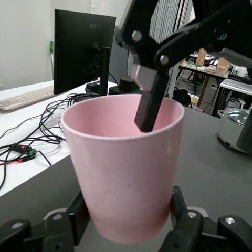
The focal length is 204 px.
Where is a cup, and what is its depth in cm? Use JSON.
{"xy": [127, 168], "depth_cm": 9.5}
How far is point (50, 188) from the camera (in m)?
0.594
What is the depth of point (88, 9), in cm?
206.0
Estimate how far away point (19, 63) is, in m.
2.186
